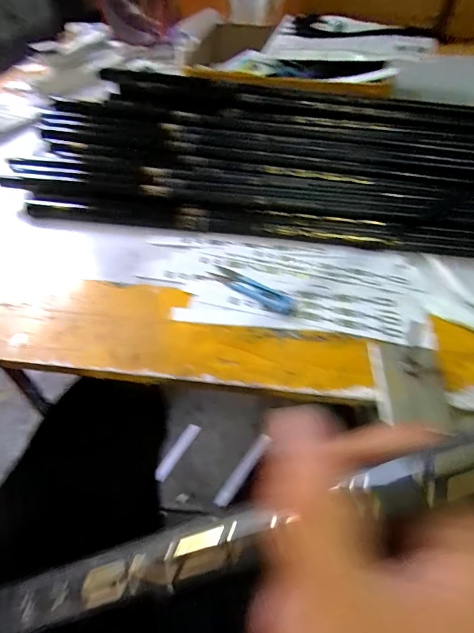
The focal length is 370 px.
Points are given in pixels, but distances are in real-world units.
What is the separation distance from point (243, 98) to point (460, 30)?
860 mm

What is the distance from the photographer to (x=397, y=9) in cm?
103.6

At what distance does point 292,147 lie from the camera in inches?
20.33

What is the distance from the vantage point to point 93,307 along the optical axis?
0.370 m

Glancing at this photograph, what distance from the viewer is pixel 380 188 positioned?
48.4 cm

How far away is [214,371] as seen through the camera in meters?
0.322

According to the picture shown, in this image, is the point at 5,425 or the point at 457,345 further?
the point at 5,425

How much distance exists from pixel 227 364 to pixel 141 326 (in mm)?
93

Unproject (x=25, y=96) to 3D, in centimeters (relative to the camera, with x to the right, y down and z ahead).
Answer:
(-44.2, -46.1, 76.6)

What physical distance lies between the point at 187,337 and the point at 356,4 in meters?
1.187

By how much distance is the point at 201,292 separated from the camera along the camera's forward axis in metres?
0.386

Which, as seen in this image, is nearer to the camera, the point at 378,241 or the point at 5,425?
the point at 378,241

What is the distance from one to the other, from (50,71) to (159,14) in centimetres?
42.3

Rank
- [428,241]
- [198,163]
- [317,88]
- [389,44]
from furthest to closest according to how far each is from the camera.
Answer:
[389,44]
[317,88]
[198,163]
[428,241]

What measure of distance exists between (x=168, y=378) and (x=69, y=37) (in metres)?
1.107

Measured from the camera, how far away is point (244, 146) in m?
0.523

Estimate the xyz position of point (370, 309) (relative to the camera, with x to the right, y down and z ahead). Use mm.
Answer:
(136, -7, 372)

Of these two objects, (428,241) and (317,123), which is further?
(317,123)

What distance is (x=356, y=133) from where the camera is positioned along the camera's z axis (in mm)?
537

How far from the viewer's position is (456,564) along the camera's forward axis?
9.6 centimetres

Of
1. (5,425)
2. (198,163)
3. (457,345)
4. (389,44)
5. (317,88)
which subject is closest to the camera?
(457,345)

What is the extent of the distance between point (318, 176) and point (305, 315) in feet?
0.774

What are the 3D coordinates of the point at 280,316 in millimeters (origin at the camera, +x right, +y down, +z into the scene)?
(43, 0, 362)
